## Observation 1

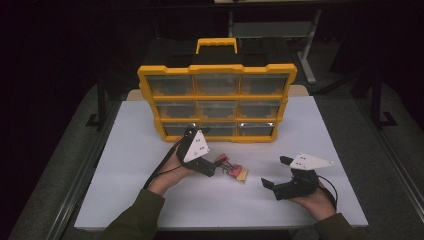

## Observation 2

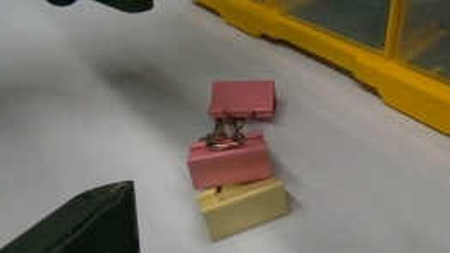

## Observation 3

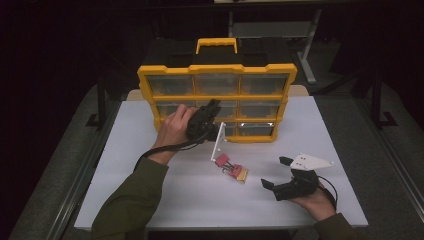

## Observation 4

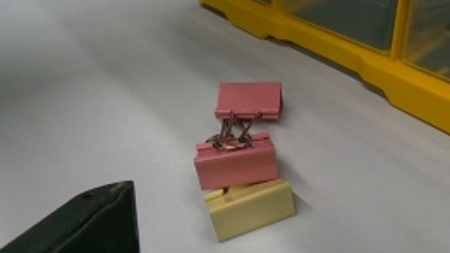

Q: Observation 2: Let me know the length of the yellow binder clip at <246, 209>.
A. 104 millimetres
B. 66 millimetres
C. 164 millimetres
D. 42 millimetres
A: D.
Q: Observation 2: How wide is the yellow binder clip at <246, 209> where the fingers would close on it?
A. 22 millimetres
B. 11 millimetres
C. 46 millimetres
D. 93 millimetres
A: A.
